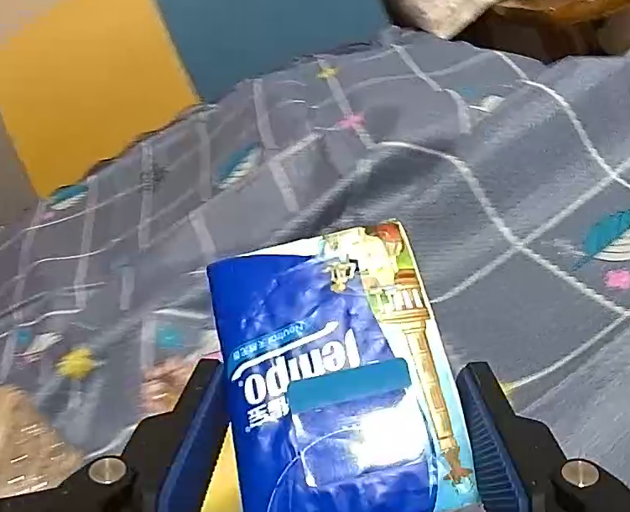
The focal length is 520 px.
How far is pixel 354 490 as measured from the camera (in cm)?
9.7

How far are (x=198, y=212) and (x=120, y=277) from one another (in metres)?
0.122

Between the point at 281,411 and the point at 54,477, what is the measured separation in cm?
25.5

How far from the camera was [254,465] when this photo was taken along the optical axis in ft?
0.337

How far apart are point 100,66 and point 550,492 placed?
97.2 cm

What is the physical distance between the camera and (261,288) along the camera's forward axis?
0.406 feet

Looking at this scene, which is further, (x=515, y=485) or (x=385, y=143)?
(x=385, y=143)

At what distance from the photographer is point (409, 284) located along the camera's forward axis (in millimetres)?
121

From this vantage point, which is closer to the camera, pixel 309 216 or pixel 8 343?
pixel 309 216

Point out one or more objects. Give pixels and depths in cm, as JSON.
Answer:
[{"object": "glossy blue Tempo tissue packet", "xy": [341, 382], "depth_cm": 10.9}]

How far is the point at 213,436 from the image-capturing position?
0.103 m

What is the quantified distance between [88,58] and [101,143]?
0.537 feet

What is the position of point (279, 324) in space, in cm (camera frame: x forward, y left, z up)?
(11.8, 0.8, -1.6)

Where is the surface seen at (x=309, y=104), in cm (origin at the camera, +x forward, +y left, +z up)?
(59.3, 0.8, 17.8)

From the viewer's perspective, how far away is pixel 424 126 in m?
0.450

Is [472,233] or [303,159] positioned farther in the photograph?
[303,159]

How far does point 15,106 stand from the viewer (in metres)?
0.863

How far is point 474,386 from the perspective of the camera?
0.351 feet
